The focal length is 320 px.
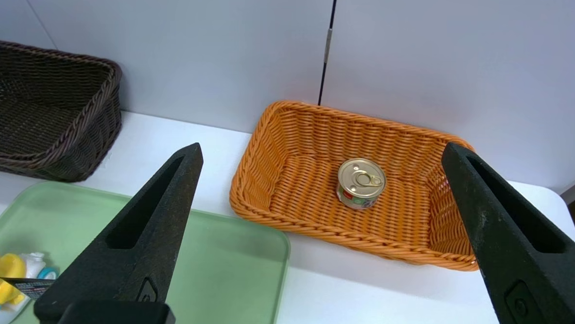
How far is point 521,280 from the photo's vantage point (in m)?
0.072

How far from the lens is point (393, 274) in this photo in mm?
398

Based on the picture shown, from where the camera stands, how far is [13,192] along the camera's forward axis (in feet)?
1.486

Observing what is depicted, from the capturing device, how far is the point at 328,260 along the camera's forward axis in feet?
1.337

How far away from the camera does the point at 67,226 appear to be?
0.421 meters

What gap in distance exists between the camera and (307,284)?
1.272 ft

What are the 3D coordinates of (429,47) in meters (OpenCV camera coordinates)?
(0.168, -0.135, 0.369)

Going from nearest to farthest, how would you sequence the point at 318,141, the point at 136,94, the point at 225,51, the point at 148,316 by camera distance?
the point at 148,316 → the point at 225,51 → the point at 318,141 → the point at 136,94

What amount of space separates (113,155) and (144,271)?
0.499 m

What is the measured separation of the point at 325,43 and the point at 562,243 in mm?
362

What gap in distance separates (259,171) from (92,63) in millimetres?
305

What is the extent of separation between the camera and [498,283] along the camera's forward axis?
0.080 m

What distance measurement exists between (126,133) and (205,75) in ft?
0.600

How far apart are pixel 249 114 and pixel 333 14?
8.20 inches

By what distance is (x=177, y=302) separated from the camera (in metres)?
0.367

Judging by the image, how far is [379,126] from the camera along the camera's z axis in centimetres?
44.8

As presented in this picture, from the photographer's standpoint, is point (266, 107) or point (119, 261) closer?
point (119, 261)

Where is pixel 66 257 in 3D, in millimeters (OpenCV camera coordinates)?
(-277, 120, 395)

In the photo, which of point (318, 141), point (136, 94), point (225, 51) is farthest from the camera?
point (136, 94)

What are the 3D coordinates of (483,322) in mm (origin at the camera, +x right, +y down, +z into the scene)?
(234, 192, 366)

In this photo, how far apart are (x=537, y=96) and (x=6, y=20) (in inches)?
28.96

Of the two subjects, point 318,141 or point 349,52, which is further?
point 318,141

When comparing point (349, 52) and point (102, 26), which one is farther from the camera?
point (102, 26)
